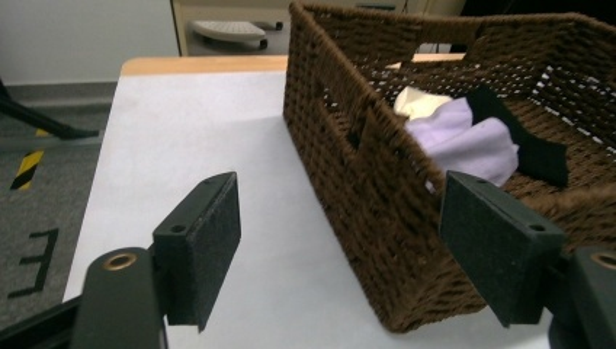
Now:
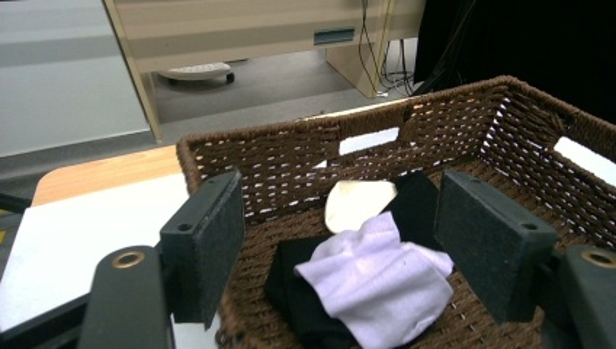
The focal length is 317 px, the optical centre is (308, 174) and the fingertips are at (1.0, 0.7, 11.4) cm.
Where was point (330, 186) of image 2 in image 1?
[399, 90]
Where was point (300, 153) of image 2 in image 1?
[381, 47]
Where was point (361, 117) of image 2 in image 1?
[441, 22]
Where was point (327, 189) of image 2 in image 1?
[396, 92]
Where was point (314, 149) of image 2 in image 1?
[394, 46]
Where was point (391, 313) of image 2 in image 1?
[464, 171]
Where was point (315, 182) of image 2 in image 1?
[388, 82]
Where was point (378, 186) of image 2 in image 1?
[441, 99]
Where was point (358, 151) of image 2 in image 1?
[428, 62]
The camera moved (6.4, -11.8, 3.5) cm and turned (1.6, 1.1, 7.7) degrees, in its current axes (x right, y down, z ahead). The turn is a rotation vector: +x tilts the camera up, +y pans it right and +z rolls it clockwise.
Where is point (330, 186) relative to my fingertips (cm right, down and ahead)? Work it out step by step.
In image 1: (399, 90)
Lens distortion: small
Corrected for the turn = (399, 90) rotated by (-1.6, -1.1, -7.7) degrees = (381, 89)
Shift in y = 89 - 186 = -97 px
Pixels from centre = 89 - 174 = -85 px
Depth = (focal length * move down - pixels from centre * move ahead) / shift = (317 * (-11.8) - (-85) * 3.5) / (-97) = (-3740.6 - (-297.5)) / (-97) = -3443.1 / (-97) = 35.5 cm
Right of the camera = (x - centre x) * depth / focal length = (330 - 308) * 35.5 / 317 = 2.5 cm
Down from the camera = (y - centre y) * depth / focal length = (186 - 174) * 35.5 / 317 = 1.3 cm
Offset = (right, down, depth) - fingertips = (2.5, 1.3, 35.5) - (1.0, 0.7, 11.4) = (1.5, 0.6, 24.1) cm
Between the fingers? no
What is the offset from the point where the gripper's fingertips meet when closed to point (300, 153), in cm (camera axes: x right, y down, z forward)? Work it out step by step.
In image 1: (381, 47)
Lens distortion: small
Corrected for the turn = (381, 47) rotated by (-1.6, -1.1, -7.7) degrees = (357, 50)
Shift in y = 50 - 153 = -103 px
Pixels from centre = 50 - 174 = -124 px
Depth = (focal length * move down - pixels from centre * move ahead) / shift = (317 * (-11.8) - (-124) * 3.5) / (-103) = (-3740.6 - (-434)) / (-103) = -3306.6 / (-103) = 32.1 cm
Right of the camera = (x - centre x) * depth / focal length = (300 - 308) * 32.1 / 317 = -0.8 cm
Down from the camera = (y - centre y) * depth / focal length = (153 - 174) * 32.1 / 317 = -2.1 cm
Offset = (right, down, depth) - fingertips = (-0.8, -2.1, 32.1) - (1.0, 0.7, 11.4) = (-1.8, -2.8, 20.7) cm
Between the fingers? no
